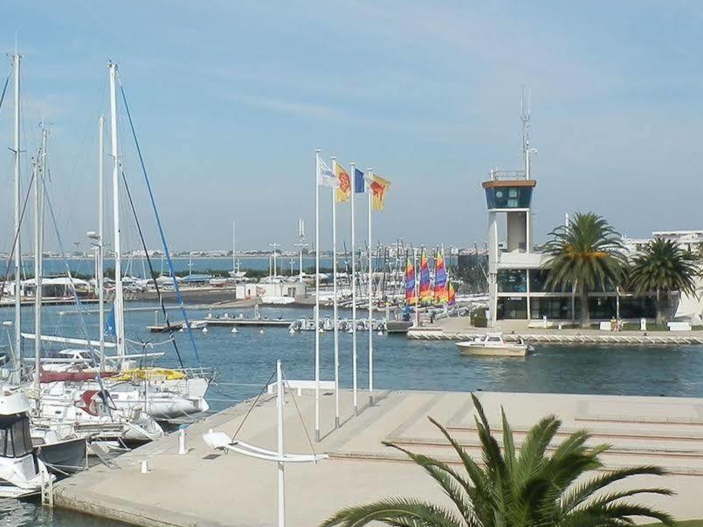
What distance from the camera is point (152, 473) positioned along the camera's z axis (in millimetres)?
33671

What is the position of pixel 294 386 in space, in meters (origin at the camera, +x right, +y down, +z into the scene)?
(-2.47, 5.27, 49.55)

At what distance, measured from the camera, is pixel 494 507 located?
14005mm

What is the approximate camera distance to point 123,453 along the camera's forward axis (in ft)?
127

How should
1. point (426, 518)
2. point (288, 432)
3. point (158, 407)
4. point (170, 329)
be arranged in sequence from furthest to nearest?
point (170, 329), point (158, 407), point (288, 432), point (426, 518)

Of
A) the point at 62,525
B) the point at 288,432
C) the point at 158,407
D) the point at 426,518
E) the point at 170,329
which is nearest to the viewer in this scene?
the point at 426,518

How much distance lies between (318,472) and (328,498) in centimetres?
396

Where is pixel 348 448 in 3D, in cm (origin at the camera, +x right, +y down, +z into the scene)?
(-15, 587, 3726)

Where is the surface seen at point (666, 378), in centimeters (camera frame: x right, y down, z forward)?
(1869, 699, 7430)

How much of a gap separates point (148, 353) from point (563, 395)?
94.4 feet

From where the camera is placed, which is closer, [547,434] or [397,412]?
[547,434]

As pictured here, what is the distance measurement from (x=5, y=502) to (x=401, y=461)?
11.8 m

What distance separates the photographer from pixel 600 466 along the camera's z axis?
50.8 ft

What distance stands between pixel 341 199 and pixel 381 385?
1097 inches

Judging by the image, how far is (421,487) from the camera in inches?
1242

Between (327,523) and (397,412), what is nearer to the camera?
(327,523)

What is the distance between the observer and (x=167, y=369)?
55826 millimetres

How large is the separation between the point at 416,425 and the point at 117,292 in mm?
13439

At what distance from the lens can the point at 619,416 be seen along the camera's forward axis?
4582 cm

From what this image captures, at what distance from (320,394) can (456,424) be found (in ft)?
18.5

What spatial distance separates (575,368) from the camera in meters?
80.5

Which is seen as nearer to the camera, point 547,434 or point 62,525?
point 547,434

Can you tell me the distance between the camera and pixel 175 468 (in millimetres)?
34269
